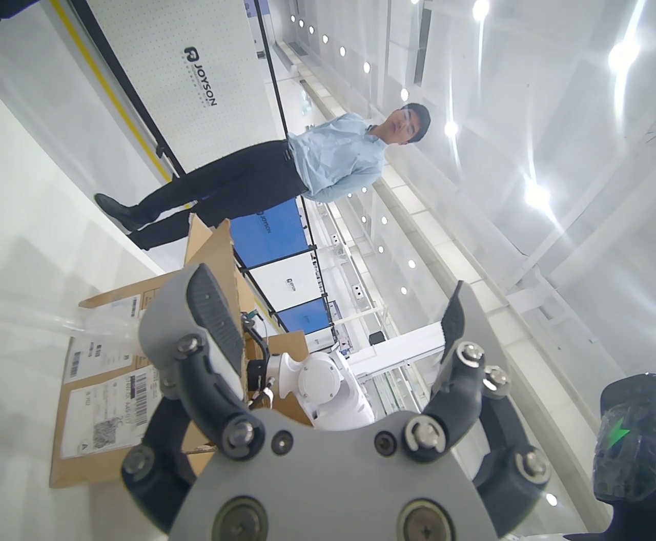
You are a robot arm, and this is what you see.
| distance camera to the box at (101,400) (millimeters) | 260 |
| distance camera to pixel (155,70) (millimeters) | 1606 |
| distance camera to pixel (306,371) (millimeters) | 425 |
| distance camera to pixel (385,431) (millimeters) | 60 |
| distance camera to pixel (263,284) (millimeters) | 3719 |
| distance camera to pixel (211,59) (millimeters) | 1657 |
